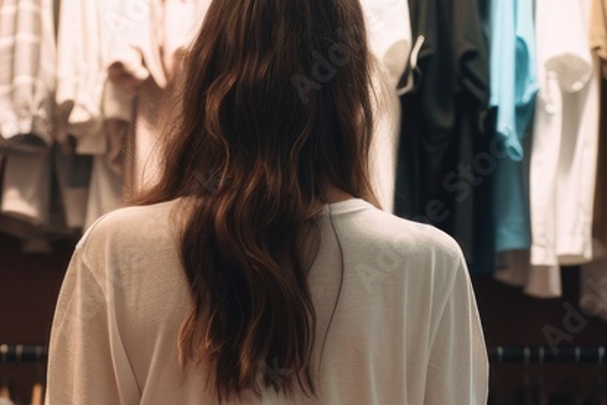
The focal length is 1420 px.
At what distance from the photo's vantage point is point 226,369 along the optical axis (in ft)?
4.68

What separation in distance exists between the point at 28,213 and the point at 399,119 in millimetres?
926

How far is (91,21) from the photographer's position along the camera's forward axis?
11.2 feet

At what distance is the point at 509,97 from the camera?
331 centimetres

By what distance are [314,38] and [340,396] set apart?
1.25 ft

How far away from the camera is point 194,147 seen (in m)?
1.52

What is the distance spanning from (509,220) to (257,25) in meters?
1.93

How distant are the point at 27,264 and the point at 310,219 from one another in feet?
8.44

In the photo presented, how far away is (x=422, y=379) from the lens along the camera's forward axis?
1.53 metres

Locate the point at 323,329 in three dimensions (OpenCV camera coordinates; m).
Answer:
(0.02, 0.13, 1.47)

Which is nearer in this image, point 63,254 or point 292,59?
point 292,59

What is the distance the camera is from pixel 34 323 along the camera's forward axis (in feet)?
12.8

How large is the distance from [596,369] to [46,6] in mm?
1721

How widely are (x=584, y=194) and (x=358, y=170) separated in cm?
192

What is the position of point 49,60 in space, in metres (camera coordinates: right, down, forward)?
(-0.61, -0.34, 3.41)

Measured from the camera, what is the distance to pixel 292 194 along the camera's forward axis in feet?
4.78

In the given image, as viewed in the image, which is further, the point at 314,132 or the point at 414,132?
the point at 414,132

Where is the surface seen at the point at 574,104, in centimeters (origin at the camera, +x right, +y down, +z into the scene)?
(65, -23, 346)

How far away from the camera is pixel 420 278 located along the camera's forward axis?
1.50 metres

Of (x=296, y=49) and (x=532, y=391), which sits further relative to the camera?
(x=532, y=391)

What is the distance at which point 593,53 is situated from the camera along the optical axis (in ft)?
11.2
